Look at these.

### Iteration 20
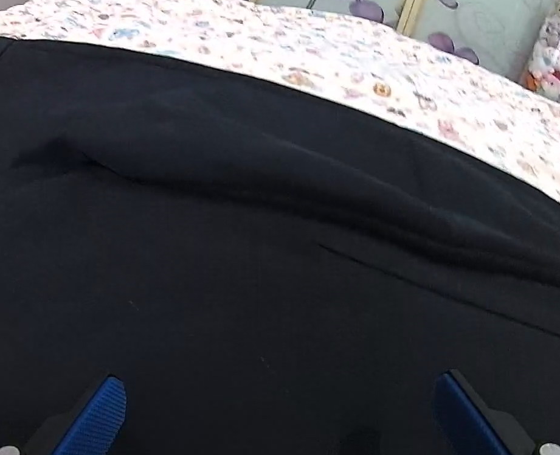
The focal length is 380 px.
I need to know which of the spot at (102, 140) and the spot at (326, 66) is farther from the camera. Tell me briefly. Farther: the spot at (326, 66)
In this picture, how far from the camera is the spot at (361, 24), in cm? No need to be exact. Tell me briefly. Estimated at 106 centimeters.

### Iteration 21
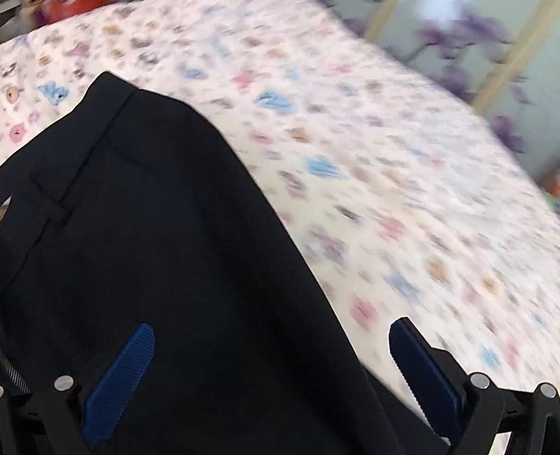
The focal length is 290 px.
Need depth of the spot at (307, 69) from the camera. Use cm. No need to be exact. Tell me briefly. Looks like 45 centimeters.
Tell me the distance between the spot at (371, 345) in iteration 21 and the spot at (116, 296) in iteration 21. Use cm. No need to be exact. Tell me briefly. Estimated: 20 centimeters.
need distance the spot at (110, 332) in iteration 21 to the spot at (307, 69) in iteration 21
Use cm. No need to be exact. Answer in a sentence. My estimate is 48 centimeters.

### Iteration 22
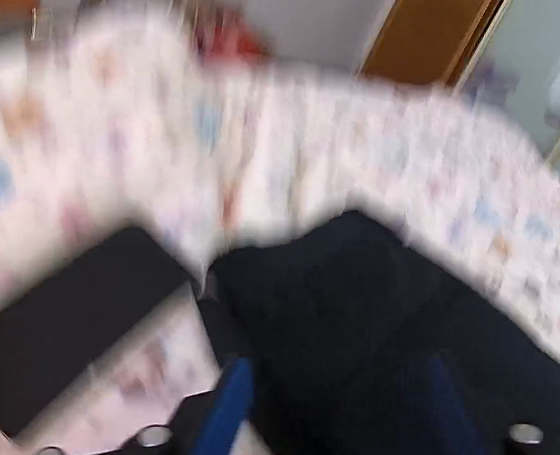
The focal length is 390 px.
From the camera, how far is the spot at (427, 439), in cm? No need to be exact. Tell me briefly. 16 centimeters.
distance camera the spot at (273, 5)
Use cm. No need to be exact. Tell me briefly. 228 centimeters from the camera.

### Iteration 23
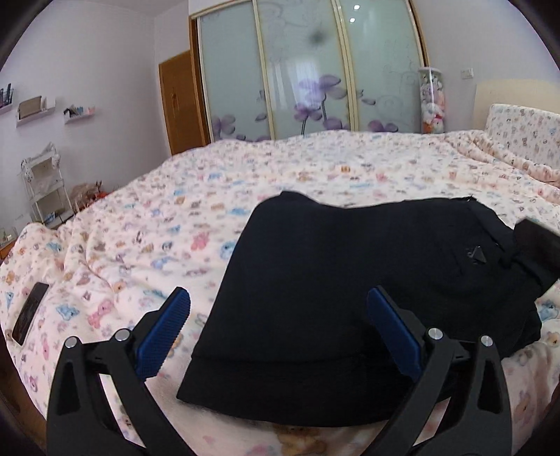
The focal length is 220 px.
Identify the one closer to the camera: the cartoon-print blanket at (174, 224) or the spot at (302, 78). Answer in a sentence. The cartoon-print blanket at (174, 224) is in front.
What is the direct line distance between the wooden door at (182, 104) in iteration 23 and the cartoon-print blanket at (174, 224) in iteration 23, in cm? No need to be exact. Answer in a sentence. My estimate is 312 centimeters.
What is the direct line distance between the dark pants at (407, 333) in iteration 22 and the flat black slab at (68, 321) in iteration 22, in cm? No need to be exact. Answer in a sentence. I get 19 centimeters.
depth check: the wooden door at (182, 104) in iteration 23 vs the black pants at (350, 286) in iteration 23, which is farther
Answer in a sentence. The wooden door is deeper.
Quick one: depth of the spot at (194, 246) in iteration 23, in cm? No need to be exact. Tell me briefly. Close to 30 centimeters.
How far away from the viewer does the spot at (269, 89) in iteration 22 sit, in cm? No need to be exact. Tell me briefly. Approximately 43 centimeters.
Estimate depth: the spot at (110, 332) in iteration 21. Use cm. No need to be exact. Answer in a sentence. I'd estimate 14 centimeters.
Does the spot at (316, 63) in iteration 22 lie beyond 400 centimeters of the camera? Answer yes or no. no
